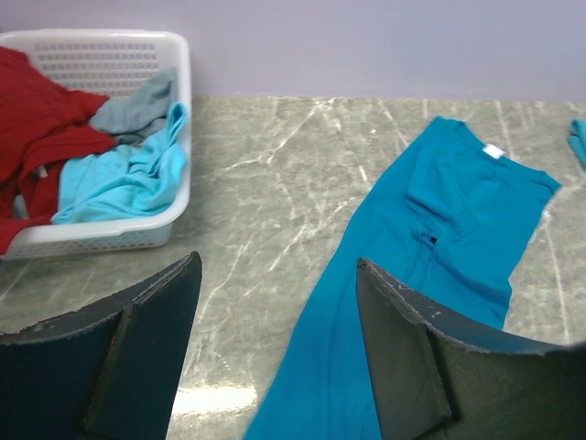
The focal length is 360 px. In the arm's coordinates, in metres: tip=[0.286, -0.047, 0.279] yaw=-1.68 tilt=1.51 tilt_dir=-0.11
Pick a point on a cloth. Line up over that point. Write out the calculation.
Cloth: at (126, 182)
Spot straight below the gripper: (258, 393)
Error right in the picture ≈ -0.147 m
Error up in the picture ≈ 0.166 m
Picture right, in the arm's axes = (cos(yaw), sin(yaw)) = (cos(-1.68), sin(-1.68)) = (-0.109, -0.994)
Picture up, in the arm's axes = (-sin(yaw), cos(yaw)) = (0.994, -0.109)
Move = error right × picture right + error up × picture up = -0.147 × (-0.109, -0.994) + 0.166 × (0.994, -0.109) = (0.181, 0.128) m
Target = tip + move = (0.286, -0.047) + (0.181, 0.128) = (0.467, 0.081) m
Length of the move = √(0.181² + 0.128²) = 0.222 m
Already lined up (within 0.02 m)? 0.222 ≥ 0.02, so no
